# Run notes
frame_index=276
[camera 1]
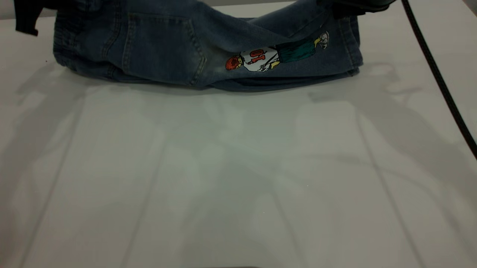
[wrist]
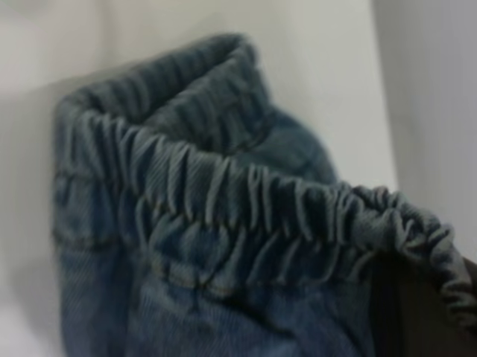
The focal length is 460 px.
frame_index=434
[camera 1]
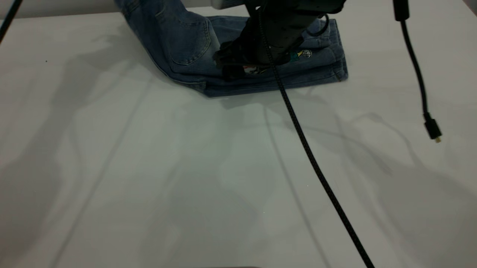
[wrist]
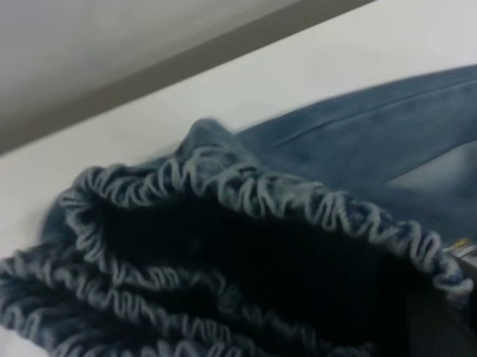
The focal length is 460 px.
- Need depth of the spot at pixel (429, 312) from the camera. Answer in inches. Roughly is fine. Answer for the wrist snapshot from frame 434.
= 4
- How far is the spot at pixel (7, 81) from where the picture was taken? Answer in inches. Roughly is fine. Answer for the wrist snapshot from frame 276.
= 6
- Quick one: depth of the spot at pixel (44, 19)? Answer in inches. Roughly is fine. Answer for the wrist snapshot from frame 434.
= 12
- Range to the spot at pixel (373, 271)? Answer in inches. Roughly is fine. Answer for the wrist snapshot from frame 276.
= 5
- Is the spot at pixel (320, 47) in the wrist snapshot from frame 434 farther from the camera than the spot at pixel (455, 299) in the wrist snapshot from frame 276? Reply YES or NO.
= YES
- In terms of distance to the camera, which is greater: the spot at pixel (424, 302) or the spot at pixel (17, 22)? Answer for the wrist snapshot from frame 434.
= spot at pixel (17, 22)
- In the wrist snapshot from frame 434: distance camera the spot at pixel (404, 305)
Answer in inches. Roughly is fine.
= 4
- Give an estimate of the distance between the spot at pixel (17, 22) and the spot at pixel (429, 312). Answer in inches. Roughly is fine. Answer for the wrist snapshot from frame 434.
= 12
